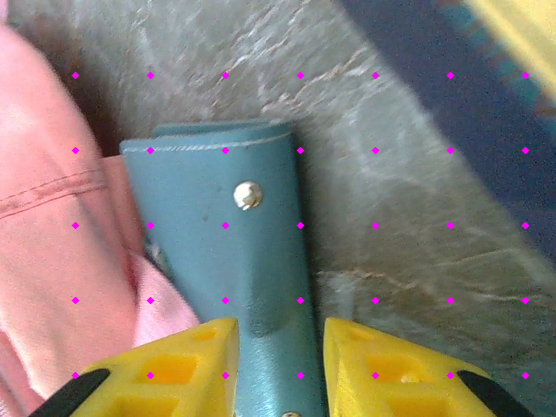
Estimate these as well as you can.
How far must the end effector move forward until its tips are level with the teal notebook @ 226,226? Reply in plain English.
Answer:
Roughly 0.008 metres.
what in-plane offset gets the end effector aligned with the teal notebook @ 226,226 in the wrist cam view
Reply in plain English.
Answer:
Correction is 0.015 metres to the left and 0.030 metres up.
